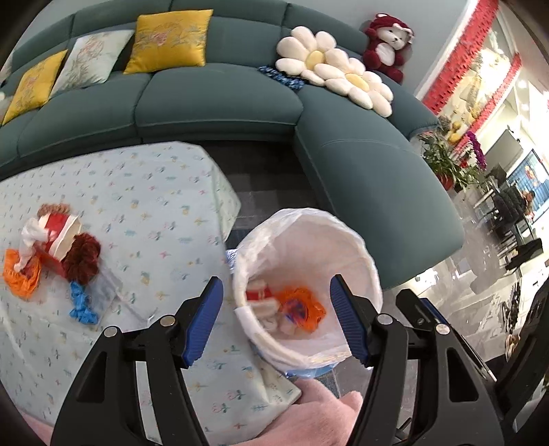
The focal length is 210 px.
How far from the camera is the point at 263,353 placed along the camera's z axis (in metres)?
0.248

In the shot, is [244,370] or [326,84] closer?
[244,370]

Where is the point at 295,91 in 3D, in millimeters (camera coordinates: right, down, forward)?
(102, -660, 918)

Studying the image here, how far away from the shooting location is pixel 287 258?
0.481 m

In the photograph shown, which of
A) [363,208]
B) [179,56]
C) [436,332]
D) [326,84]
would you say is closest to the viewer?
[436,332]

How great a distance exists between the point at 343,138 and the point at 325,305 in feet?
1.974

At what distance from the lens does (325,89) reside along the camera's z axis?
3.306ft

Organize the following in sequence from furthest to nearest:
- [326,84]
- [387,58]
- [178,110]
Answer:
[387,58]
[326,84]
[178,110]

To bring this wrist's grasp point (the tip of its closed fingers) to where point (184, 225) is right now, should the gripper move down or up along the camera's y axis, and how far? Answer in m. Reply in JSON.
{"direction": "up", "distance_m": 0.031}

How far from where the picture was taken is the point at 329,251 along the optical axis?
429 mm

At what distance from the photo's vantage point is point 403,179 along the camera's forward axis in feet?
2.249

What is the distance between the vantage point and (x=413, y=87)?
1.158 m

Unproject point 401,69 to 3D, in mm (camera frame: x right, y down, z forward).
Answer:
(1068, -1305, 1196)

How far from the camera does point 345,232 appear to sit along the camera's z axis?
38.3 centimetres

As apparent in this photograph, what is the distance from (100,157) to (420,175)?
112.9 cm

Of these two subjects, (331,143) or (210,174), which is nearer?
(210,174)

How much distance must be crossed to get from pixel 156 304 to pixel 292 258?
31.3 cm

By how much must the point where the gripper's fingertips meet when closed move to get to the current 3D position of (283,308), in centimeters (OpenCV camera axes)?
(1.8, 16.2, 32.9)

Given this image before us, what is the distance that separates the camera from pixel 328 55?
1.019 metres

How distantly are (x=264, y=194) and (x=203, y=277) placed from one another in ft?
2.515

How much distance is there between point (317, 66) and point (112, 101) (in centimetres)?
113.5

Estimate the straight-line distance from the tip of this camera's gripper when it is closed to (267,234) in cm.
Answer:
20.6

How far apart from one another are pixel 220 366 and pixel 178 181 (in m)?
0.330

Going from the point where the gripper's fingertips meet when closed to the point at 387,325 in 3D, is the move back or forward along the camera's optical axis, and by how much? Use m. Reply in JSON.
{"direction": "back", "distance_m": 0.059}

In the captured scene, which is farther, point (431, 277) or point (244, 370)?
point (431, 277)

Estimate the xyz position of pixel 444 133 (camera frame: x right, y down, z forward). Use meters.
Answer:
(1.842, -0.966, 1.594)

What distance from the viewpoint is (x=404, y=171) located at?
28.33 inches
